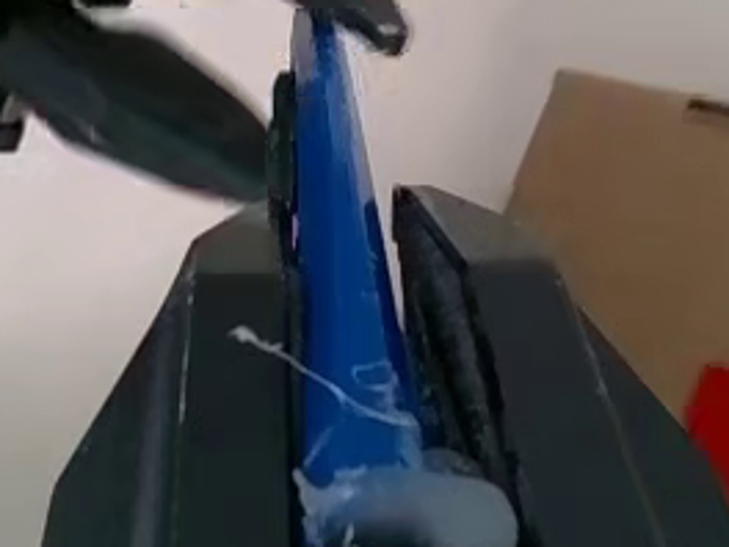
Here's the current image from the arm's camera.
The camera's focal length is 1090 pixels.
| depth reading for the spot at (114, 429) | 67 mm |
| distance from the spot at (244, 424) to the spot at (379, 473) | 8 mm |
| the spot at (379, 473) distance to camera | 65 mm |
